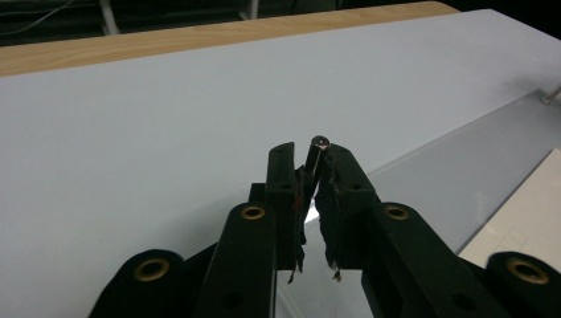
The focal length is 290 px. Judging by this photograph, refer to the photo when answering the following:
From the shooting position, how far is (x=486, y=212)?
17.1 cm

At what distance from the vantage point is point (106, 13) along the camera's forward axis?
1307 millimetres

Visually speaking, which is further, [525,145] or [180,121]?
[525,145]

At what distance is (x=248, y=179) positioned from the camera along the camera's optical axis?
16.1 cm

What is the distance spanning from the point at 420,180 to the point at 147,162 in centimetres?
16.4

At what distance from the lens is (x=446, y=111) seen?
24.1 centimetres

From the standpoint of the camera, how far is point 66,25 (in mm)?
1397

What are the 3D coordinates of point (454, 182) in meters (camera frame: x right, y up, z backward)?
(0.114, -0.015, -0.184)

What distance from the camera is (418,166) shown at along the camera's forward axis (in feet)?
0.62

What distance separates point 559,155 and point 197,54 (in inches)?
11.85

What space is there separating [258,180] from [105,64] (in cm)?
15.5

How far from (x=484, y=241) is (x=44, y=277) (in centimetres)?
21.1

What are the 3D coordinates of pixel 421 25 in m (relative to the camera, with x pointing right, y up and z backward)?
(0.187, 0.174, -0.373)

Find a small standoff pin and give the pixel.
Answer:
[319,151]

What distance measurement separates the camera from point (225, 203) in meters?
0.15

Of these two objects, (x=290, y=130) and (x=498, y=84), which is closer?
(x=290, y=130)

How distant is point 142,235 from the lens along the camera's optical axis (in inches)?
5.14

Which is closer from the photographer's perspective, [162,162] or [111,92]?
[162,162]
